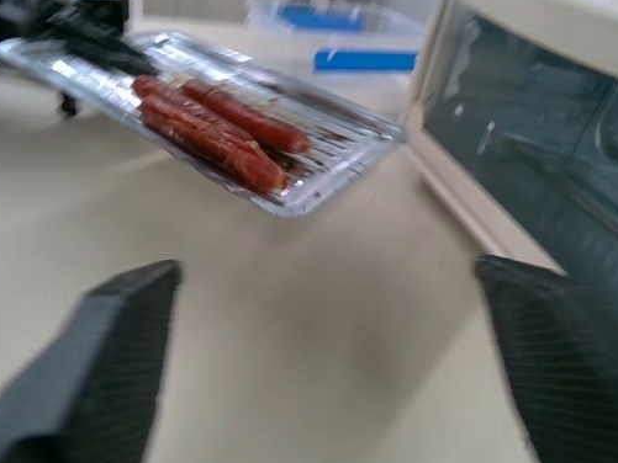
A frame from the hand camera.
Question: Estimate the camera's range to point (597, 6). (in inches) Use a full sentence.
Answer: Looking through the camera, point (597, 6) is about 8 inches away.

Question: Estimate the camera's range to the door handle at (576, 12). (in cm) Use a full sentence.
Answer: From the viewpoint of this photo, the door handle at (576, 12) is 22 centimetres away.

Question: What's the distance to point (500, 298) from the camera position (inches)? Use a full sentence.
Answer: The z-distance from the camera to point (500, 298) is 4 inches.

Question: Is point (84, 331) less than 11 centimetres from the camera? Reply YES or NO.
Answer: YES

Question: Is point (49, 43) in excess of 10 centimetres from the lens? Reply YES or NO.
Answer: YES

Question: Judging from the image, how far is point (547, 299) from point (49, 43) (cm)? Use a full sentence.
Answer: The actual distance between point (547, 299) and point (49, 43) is close to 35 centimetres.

